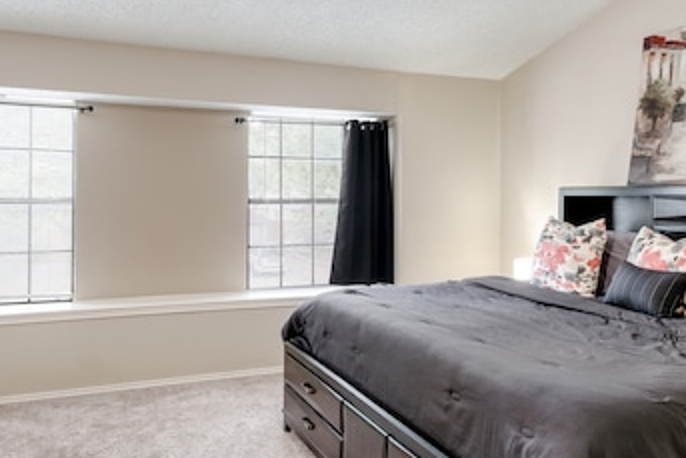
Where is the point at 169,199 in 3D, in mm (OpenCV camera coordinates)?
(-1354, -235, 4326)

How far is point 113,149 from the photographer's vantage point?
13.5ft

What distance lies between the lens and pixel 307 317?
3.11 metres

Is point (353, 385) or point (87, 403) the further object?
point (87, 403)

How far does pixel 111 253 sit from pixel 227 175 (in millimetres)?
1063

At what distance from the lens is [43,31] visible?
3.59 m

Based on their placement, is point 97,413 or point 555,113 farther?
point 555,113

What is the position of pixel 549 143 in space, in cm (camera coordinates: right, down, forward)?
(163, -70, 468)

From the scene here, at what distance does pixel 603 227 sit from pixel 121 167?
10.9 ft

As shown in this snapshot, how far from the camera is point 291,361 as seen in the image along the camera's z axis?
3218 millimetres

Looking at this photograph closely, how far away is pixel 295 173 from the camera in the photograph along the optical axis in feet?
15.9

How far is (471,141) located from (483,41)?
3.17ft

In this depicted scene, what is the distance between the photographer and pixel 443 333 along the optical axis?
2.35 m

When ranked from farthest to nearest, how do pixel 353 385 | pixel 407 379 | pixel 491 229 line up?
pixel 491 229
pixel 353 385
pixel 407 379

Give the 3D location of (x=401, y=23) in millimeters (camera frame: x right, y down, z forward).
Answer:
(395, -1451, 4001)

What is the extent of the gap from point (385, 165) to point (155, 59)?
2.03 m

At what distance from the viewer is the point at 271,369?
443 cm

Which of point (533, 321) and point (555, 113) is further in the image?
point (555, 113)

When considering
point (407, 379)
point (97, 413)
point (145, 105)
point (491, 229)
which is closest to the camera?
point (407, 379)

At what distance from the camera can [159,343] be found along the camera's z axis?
4064 millimetres

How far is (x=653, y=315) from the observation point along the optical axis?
2800mm

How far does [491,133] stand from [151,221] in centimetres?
304

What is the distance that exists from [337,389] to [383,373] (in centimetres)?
40
